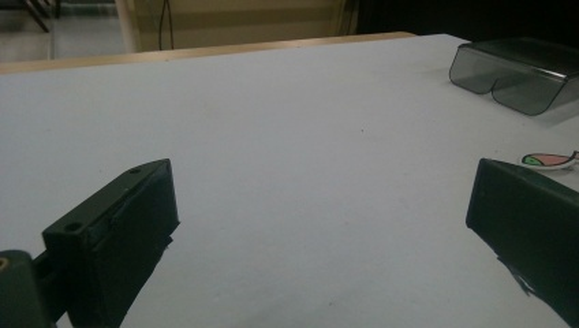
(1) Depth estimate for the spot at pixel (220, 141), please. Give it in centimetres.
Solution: 23.4
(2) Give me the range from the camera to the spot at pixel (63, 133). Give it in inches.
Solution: 8.8
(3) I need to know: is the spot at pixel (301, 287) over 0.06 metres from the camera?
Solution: Yes.
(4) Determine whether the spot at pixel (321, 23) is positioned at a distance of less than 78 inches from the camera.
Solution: Yes.
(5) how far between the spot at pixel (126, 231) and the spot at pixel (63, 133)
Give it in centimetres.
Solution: 21.2
